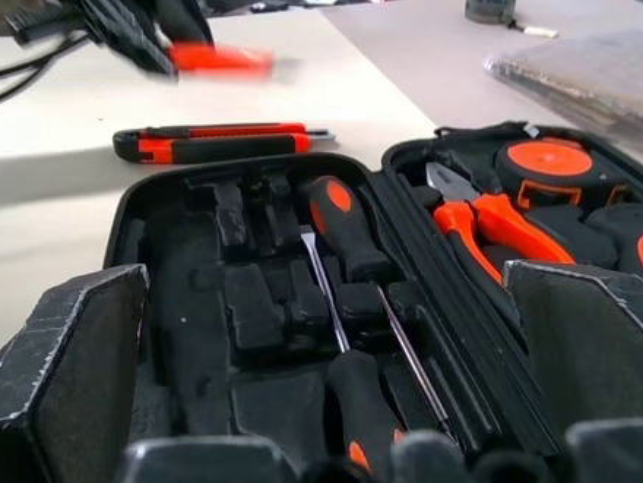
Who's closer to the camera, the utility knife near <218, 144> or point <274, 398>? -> Point <274, 398> is closer.
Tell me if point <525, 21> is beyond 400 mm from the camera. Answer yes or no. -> Yes.
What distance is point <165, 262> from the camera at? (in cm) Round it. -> Somewhere near 30 cm.
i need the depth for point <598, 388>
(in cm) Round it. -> About 8 cm.
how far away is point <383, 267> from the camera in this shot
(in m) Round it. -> Roughly 0.27 m.
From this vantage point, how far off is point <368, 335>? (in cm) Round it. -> I'd estimate 25 cm.
